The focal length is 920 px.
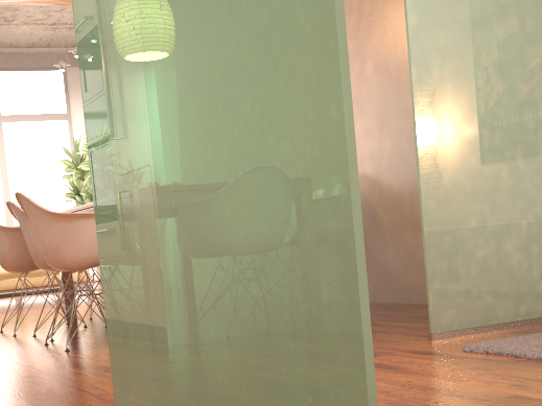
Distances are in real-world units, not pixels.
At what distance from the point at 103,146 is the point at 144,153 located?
0.31m

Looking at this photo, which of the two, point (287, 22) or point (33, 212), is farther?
point (33, 212)

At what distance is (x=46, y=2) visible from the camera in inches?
337

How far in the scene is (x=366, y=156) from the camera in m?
6.09

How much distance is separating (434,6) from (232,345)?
2623mm

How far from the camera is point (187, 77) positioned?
1779 mm

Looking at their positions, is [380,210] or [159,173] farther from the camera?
[380,210]

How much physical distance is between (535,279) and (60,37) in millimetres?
9645

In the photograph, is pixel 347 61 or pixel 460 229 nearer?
pixel 347 61

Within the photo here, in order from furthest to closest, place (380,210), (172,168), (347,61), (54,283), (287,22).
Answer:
(54,283)
(380,210)
(172,168)
(287,22)
(347,61)

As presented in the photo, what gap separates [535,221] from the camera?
162 inches

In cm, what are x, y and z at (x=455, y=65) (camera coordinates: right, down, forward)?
(77, -57, 399)

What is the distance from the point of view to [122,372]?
7.66 feet

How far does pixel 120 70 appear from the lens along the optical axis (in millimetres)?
2143

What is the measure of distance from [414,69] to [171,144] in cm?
220

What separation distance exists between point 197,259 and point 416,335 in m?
2.45

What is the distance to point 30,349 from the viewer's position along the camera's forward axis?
5005mm

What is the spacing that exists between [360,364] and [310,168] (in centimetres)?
30

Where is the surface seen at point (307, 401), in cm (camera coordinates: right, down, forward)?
(6, 31, 143)

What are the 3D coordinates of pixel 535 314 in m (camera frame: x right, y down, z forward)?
(1.16, 0.49, 4.09)

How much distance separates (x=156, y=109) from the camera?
6.40 feet

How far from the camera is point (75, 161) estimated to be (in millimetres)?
12485

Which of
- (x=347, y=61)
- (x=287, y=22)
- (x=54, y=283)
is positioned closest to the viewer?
(x=347, y=61)
